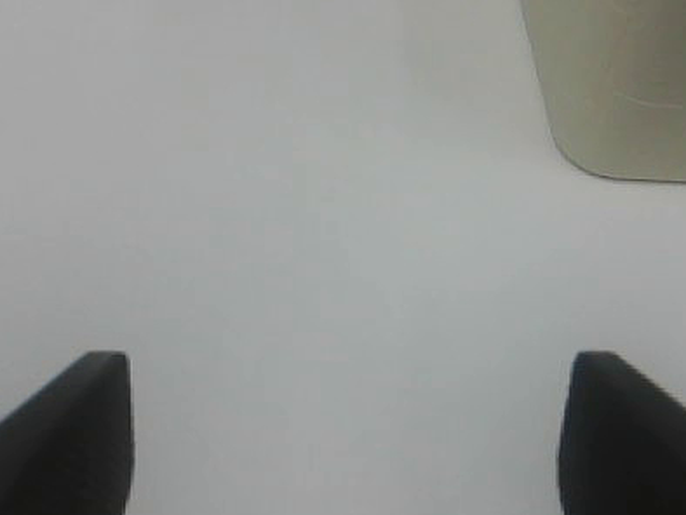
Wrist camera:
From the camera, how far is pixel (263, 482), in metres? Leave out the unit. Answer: 0.374
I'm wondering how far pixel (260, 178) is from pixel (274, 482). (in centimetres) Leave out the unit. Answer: 16.6
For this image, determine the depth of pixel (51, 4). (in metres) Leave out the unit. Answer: 0.530
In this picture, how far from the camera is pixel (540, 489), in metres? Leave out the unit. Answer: 0.383
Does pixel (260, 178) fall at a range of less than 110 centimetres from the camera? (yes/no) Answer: yes
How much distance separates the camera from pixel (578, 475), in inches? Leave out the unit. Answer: 4.6
